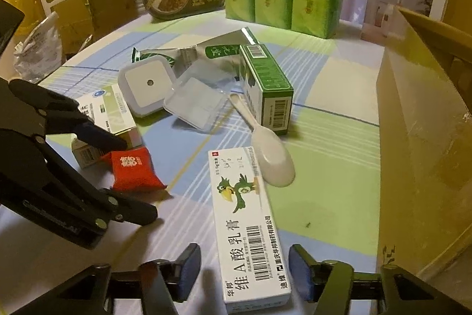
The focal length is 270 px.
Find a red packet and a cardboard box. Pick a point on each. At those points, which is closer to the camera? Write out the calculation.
Red packet: at (133, 170), depth ~ 21.1 cm
Cardboard box: at (252, 263), depth ~ 14.2 cm
Comparison: 14.2 < 21.1
Answer: cardboard box
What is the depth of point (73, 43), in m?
0.965
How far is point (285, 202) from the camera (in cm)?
21.9
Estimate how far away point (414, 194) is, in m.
0.135
